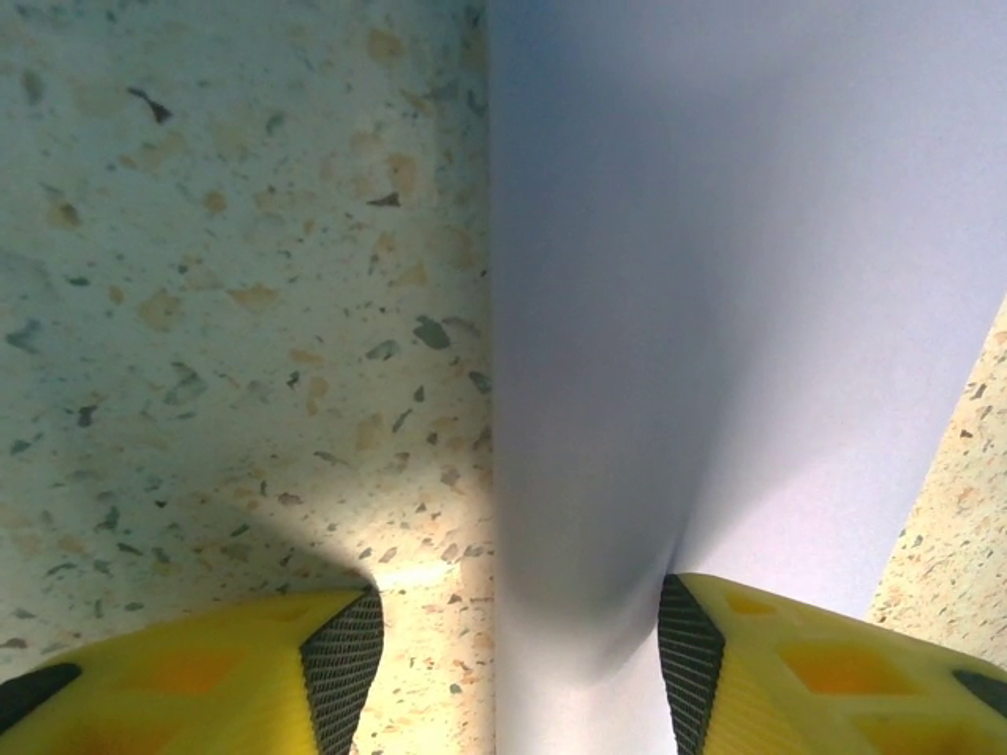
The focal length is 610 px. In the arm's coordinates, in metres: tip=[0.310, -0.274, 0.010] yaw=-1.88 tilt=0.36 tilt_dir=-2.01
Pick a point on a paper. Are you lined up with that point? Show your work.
Paper: pixel (724, 283)
Spot straight below the gripper: (509, 596)
Gap right in the picture ≈ 0.030 m
Gap up in the picture ≈ 0.046 m
Picture right, in the arm's axes = (cos(yaw), sin(yaw)) = (cos(-1.88), sin(-1.88)) = (-0.304, -0.953)
Picture up, in the arm's axes = (-sin(yaw), cos(yaw)) = (0.953, -0.304)
Move = gap right × picture right + gap up × picture up = 0.030 × (-0.304, -0.953) + 0.046 × (0.953, -0.304) = (0.035, -0.043) m
Goal = tip + move = (0.310, -0.274) + (0.035, -0.043) = (0.345, -0.317) m
Distance to move = √(0.035² + (-0.043)²) = 0.055 m
Lined up (within 0.02 m)? 0.055 ≥ 0.02, so no
